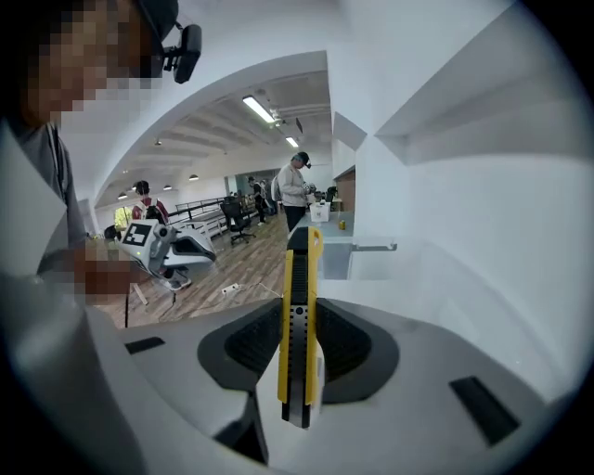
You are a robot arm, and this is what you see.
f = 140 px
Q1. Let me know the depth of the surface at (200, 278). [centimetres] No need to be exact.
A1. Roughly 188 centimetres.

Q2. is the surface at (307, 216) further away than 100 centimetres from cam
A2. Yes.

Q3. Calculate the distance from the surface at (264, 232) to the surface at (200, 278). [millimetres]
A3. Roughly 2138 millimetres.

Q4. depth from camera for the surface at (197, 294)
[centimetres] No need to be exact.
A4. Roughly 154 centimetres.

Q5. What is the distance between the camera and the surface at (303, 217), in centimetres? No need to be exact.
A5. Roughly 201 centimetres.

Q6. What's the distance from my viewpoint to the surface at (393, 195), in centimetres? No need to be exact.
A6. Roughly 62 centimetres.

